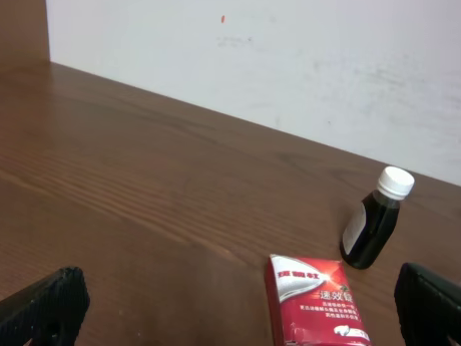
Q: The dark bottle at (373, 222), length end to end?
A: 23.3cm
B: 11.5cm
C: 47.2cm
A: B: 11.5cm
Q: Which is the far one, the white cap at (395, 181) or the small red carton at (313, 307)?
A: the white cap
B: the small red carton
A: A: the white cap
